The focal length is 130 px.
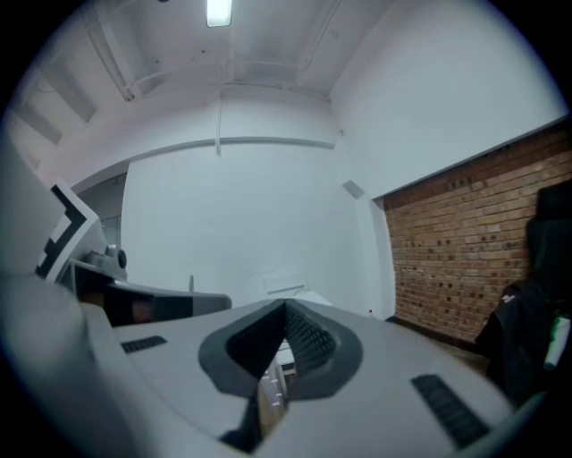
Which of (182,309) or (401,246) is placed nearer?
(182,309)

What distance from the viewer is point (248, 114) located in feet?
3.685

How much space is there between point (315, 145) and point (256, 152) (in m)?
0.640

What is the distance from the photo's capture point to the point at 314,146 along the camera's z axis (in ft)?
4.308

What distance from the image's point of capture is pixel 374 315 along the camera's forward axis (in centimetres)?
115.3

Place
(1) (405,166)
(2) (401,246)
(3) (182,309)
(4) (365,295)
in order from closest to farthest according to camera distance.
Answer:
1. (3) (182,309)
2. (1) (405,166)
3. (2) (401,246)
4. (4) (365,295)

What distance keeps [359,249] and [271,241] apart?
2.919 feet

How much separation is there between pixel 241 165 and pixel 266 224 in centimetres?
57.9

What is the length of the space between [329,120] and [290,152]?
0.788 m

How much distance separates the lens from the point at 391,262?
117.0cm

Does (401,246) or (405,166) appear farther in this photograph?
(401,246)

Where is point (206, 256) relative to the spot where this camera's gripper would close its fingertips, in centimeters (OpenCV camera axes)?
(-61.3, 14.9, 81.7)

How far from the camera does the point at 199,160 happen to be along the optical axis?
99.7 cm

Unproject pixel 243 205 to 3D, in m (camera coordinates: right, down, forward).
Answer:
(-0.356, -0.195, 1.046)

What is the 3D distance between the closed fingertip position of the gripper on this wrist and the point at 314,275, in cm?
108.5

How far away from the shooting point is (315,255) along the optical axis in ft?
3.732

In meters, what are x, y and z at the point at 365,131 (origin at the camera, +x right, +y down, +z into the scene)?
(0.768, -0.974, 1.070)

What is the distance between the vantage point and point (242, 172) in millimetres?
1081

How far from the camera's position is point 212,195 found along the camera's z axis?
993mm

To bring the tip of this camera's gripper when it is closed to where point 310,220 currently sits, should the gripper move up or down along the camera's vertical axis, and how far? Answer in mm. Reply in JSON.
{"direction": "up", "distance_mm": 133}

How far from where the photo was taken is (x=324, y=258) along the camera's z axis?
3.798 feet

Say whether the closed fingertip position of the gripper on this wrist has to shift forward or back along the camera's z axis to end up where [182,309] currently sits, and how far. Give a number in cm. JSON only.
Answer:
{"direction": "back", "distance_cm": 2.1}

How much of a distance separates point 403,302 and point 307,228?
1.249 metres

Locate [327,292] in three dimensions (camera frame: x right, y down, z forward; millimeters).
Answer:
(353, 558, 1122)

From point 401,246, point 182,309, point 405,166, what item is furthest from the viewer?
point 401,246

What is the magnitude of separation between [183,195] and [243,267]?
0.766m

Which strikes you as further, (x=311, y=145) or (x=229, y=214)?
(x=311, y=145)
